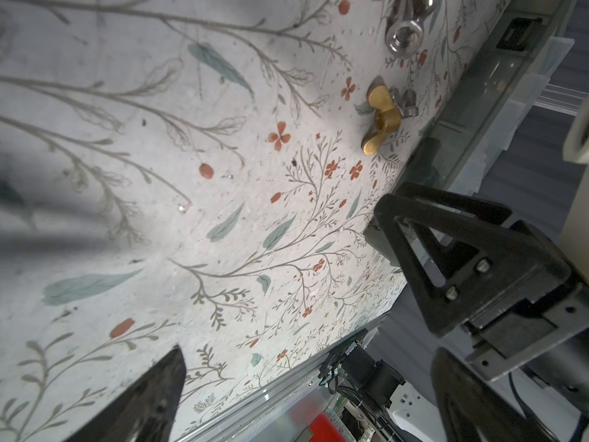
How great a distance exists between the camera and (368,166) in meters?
0.214

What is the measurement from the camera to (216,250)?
0.144m

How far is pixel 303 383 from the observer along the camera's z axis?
449 millimetres

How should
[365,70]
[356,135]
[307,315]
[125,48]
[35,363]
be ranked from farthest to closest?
[307,315], [356,135], [365,70], [35,363], [125,48]

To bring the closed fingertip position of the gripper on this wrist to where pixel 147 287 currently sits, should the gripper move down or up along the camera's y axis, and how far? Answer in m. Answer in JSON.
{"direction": "up", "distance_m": 0.021}

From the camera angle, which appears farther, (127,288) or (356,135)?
(356,135)

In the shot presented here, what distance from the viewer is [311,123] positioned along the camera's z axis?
0.144 metres

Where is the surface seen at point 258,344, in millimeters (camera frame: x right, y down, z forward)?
(-34, 113, 246)

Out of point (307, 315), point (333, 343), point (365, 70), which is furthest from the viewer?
point (333, 343)

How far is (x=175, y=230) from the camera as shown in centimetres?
12.0

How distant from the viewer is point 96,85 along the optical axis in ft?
0.252

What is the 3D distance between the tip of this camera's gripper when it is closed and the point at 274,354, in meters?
0.218

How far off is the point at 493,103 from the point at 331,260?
0.214m

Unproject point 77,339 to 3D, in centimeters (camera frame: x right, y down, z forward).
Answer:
(-9.5, 4.8, 11.4)

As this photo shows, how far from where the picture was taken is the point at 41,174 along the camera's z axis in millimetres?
79

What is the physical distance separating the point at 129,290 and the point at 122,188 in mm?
49

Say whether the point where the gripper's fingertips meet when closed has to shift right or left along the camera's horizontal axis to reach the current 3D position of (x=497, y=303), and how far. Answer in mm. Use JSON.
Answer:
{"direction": "right", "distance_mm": 100}

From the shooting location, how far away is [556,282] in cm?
10.7

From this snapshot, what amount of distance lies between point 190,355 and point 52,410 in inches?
2.67

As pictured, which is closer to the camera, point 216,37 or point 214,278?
point 216,37

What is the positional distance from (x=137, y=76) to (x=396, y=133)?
0.658 feet

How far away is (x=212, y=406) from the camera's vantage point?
245 millimetres

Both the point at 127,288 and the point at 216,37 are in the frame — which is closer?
the point at 216,37

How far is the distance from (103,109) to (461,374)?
0.449 ft

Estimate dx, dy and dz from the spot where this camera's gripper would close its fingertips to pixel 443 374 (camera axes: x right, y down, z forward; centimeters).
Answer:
(4.8, 0.0, -1.0)

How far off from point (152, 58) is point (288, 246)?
13.5cm

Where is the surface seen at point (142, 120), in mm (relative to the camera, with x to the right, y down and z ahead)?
(-52, -32, 89)
